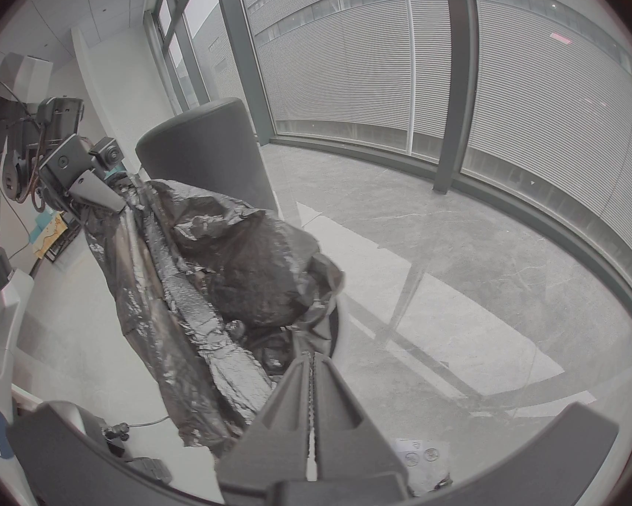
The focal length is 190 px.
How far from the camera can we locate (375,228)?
1.914ft

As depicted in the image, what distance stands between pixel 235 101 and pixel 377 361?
67.3 cm

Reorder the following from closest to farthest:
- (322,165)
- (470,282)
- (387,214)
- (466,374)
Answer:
(466,374)
(470,282)
(387,214)
(322,165)

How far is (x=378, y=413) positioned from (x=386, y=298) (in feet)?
0.829

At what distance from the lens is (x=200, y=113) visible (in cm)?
30.8

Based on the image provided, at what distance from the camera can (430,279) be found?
43.9cm

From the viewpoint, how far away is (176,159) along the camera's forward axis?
1.105 ft

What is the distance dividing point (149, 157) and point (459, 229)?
2.826 feet

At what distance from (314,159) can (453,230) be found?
81.6 centimetres

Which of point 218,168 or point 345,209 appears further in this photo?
point 345,209

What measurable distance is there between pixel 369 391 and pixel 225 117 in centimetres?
66.4

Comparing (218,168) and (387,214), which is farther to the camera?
(387,214)

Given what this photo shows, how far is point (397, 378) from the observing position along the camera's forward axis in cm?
33.1

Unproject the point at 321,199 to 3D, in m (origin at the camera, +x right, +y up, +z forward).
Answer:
(0.024, 0.212, 0.738)

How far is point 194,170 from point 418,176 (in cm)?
83.1

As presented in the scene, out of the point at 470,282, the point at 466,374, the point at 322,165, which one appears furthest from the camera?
the point at 322,165

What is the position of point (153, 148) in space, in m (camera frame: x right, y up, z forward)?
(-0.356, 0.232, 0.304)

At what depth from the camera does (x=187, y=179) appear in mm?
376

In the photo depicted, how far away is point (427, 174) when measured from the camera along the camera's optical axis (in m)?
0.714

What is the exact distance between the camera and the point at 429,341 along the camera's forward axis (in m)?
0.364

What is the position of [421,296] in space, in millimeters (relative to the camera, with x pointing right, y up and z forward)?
(257, -104, 423)

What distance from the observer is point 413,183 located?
715 millimetres

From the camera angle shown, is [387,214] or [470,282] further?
[387,214]
